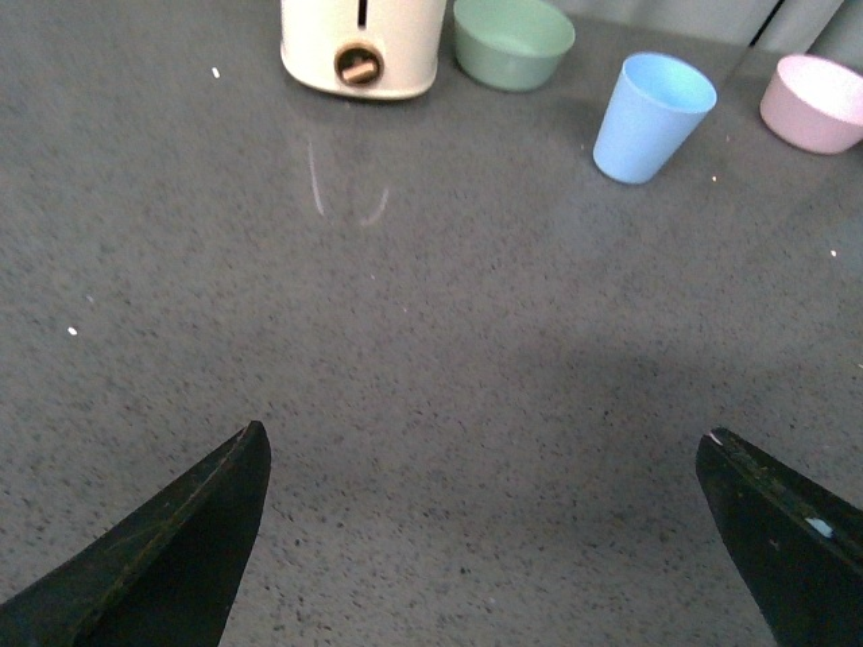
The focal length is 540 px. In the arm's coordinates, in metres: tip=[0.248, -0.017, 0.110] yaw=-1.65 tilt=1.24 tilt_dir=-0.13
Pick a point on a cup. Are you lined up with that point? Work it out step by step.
Cup: at (664, 108)
Going straight down, the gripper lands at: (375, 641)
Gap right in the picture ≈ 0.178 m
Gap up in the picture ≈ 0.337 m
Picture right, in the arm's axes = (cos(yaw), sin(yaw)) = (cos(-1.65), sin(-1.65)) = (-0.079, -0.997)
Picture up, in the arm's axes = (-sin(yaw), cos(yaw)) = (0.997, -0.079)
Move = gap right × picture right + gap up × picture up = 0.178 × (-0.079, -0.997) + 0.337 × (0.997, -0.079) = (0.322, -0.204) m
New position = tip + move = (0.248, -0.017) + (0.322, -0.204) = (0.570, -0.221) m
Distance to move = √(0.322² + (-0.204)²) = 0.381 m
Lined up (within 0.02 m)? 0.381 ≥ 0.02, so no
